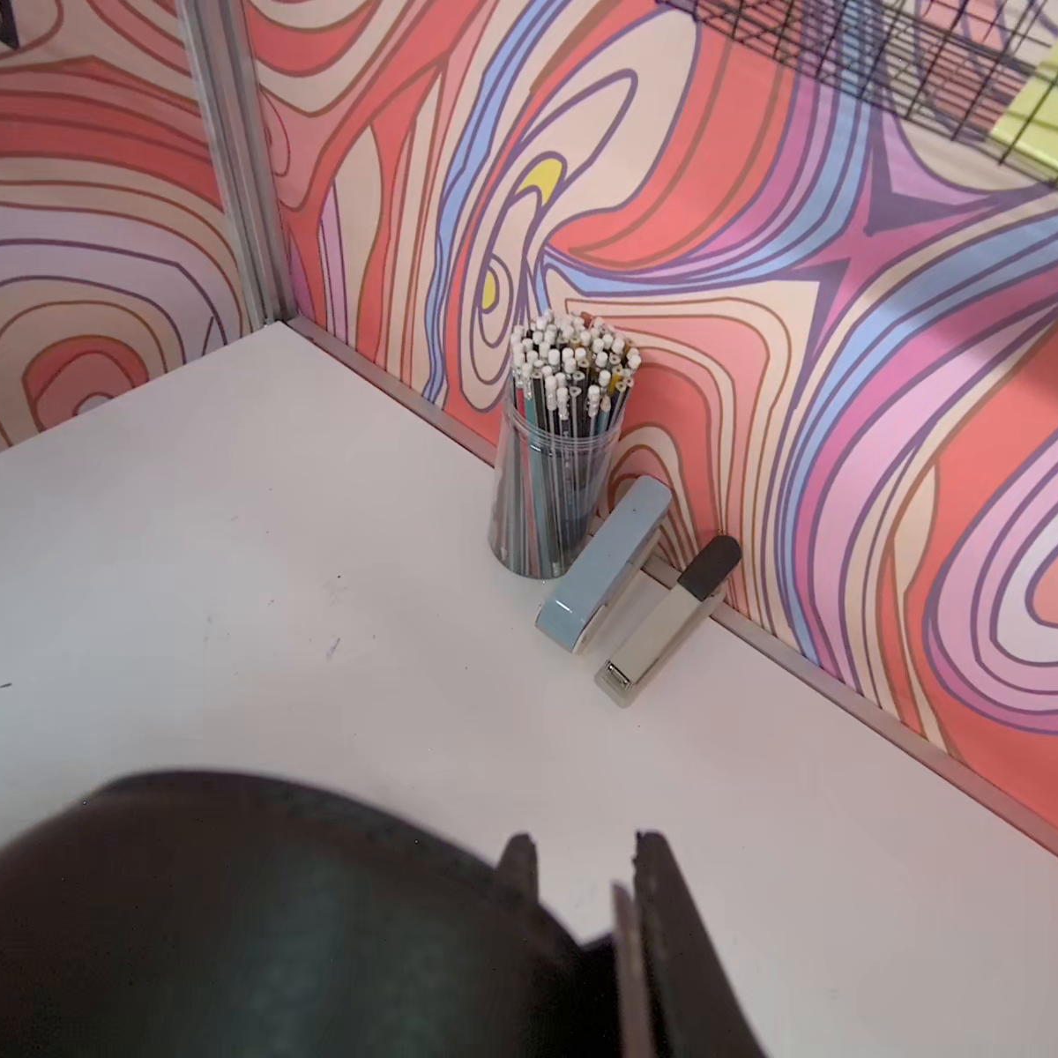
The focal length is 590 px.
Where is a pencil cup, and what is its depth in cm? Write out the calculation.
Pixel: (552, 468)
Edge pixels: (496, 484), (596, 503)
Size in the image = √((596 − 496)² + (503 − 484)²) = 102 px
Real size ≈ 7.7 cm
Distance from the camera = focal length × real size / size in the image = 590 × 7.7 / 102 = 44.5 cm
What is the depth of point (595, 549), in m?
0.459
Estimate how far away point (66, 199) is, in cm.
46.2
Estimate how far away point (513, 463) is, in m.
0.428
